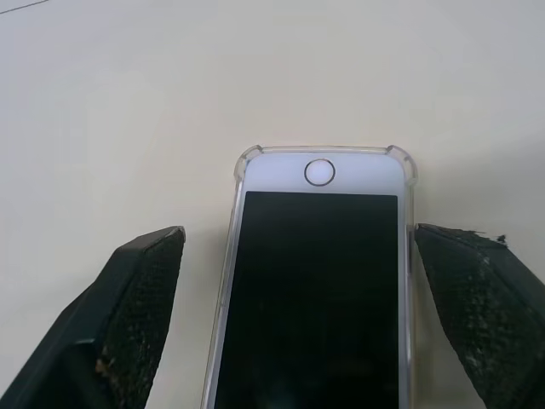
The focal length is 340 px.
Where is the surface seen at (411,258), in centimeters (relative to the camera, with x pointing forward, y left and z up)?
(10.2, -4.2, -1.6)

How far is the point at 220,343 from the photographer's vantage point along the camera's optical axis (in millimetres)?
97

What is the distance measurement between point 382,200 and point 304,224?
1.01 inches

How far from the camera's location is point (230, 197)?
0.123 metres

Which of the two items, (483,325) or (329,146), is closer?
(483,325)

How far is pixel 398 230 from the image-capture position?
0.333 ft

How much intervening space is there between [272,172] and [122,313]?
0.227 feet

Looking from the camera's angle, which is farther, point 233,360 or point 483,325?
point 233,360

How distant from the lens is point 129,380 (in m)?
0.063

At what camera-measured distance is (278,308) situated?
0.098 metres

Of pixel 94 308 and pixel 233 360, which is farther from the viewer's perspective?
pixel 233 360

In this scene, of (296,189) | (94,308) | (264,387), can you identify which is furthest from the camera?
(296,189)

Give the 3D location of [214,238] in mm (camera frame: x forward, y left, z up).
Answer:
(118, 20, -11)

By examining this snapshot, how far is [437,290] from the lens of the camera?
0.277ft

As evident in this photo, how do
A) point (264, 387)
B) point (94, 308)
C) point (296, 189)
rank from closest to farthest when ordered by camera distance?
1. point (94, 308)
2. point (264, 387)
3. point (296, 189)

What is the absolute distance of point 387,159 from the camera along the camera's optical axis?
111 millimetres

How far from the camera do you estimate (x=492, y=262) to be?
66 millimetres

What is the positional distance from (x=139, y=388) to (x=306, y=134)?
0.310ft

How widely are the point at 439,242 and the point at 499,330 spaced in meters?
0.024

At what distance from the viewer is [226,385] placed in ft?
0.304

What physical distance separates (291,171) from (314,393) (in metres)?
0.067

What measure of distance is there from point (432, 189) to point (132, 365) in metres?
0.097

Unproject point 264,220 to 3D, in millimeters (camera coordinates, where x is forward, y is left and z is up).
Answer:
(110, 3, -4)
